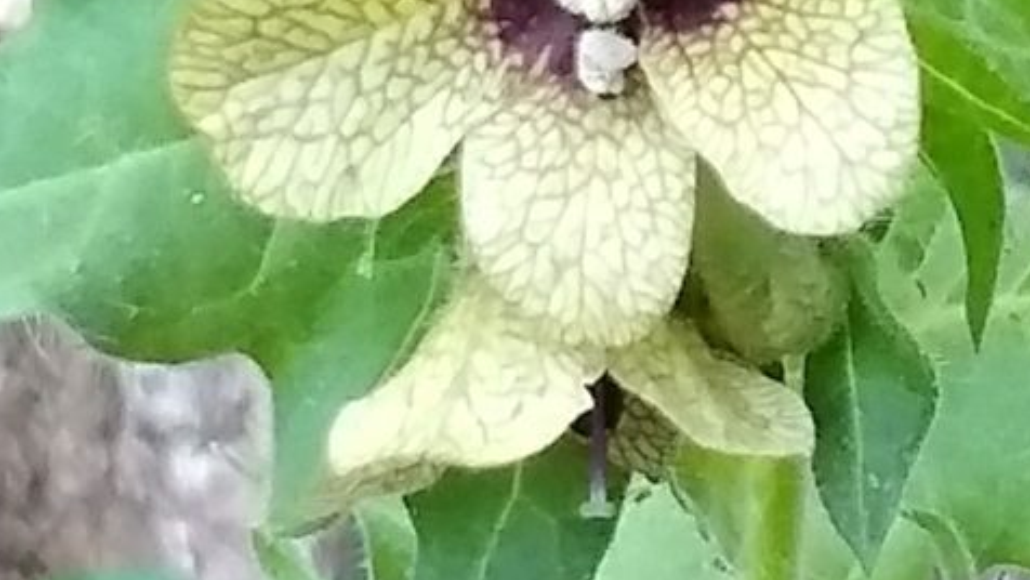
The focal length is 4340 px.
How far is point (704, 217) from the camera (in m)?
0.17
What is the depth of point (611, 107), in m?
0.17
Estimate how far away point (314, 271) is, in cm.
18.4
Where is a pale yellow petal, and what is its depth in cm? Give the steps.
Pixel: (327, 70)
Edges: (180, 33), (479, 104)
Size in pixels = √((479 - 180)² + (104 - 33)²) = 307 px
Physical size ≈ 1.2 cm
Depth = focal length · physical size / size in pixels = 4340 · 1.2 / 307 = 17.0 cm
